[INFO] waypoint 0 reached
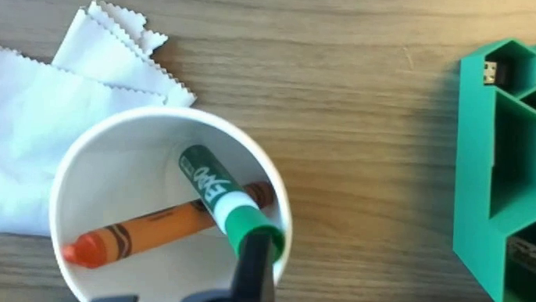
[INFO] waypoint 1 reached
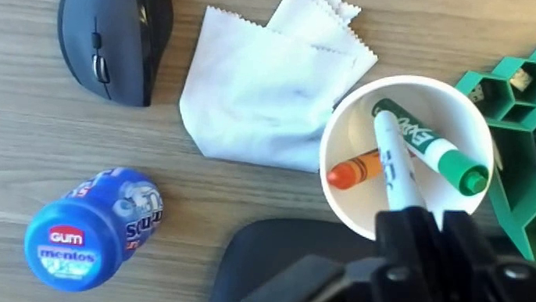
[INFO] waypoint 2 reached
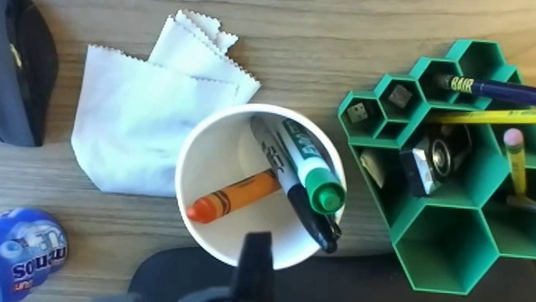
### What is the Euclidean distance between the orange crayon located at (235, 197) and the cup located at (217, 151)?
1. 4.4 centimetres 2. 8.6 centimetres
1

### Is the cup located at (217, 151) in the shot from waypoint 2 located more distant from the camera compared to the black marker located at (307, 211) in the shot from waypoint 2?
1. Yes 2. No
1

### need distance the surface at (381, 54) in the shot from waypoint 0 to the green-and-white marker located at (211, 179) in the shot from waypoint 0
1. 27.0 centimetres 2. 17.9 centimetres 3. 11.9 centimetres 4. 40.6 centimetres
3

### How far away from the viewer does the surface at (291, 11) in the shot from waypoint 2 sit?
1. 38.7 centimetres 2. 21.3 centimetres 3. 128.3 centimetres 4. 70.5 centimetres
1

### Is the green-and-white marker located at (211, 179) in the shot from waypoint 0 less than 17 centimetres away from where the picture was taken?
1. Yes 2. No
2

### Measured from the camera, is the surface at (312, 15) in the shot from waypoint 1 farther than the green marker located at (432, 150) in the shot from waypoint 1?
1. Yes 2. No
1

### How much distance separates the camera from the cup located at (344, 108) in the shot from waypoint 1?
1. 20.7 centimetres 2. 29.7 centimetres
2

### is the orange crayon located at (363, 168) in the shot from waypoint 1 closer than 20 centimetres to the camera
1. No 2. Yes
1

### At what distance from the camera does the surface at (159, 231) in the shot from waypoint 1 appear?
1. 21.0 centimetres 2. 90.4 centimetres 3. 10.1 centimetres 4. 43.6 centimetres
4

